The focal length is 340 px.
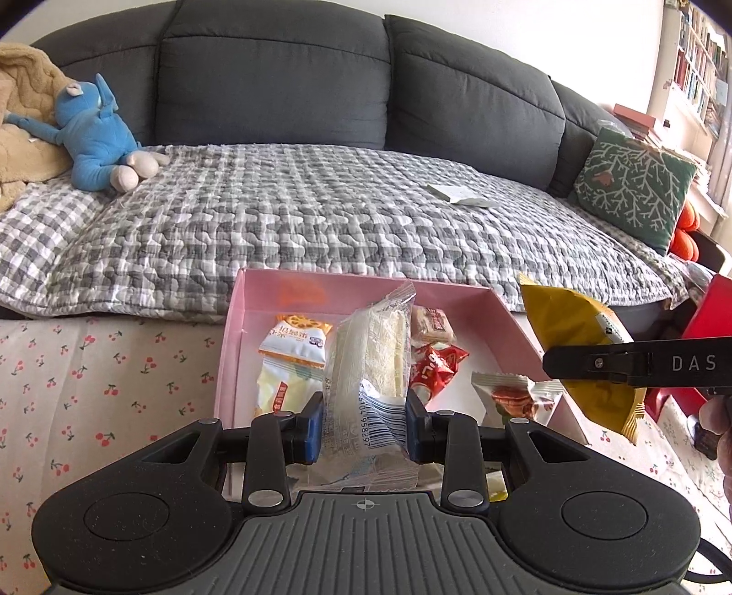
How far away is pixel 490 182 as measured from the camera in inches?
29.56

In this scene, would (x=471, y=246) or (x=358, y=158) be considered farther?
(x=358, y=158)

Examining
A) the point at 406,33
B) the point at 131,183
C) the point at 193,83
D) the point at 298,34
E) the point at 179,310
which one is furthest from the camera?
the point at 406,33

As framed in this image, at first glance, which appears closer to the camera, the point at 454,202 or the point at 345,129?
the point at 454,202

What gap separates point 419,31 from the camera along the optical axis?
68.4cm

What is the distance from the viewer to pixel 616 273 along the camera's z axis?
50.4 cm

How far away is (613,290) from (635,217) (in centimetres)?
50.8

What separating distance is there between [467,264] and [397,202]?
0.123 meters

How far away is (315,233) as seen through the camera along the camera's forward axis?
0.344 m

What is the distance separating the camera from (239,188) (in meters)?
0.413

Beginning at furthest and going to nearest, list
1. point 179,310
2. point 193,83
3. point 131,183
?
point 193,83
point 131,183
point 179,310

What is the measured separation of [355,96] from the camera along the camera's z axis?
2.243 feet

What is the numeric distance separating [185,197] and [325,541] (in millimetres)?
425

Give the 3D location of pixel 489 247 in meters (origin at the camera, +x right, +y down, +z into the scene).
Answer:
(0.151, -0.085, 0.396)

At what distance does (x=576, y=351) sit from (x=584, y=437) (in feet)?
0.365

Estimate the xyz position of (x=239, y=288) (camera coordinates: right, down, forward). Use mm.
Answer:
(-104, -23, 268)

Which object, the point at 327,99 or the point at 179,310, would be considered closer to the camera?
the point at 179,310

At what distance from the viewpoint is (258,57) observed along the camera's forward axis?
0.572 metres

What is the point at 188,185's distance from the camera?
16.47 inches

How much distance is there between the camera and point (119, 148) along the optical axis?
1.407ft

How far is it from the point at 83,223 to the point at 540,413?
58.2 cm

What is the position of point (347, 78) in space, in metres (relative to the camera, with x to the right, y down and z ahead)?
(-0.047, -0.561, 0.661)

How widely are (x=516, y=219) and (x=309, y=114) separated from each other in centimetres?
49.8
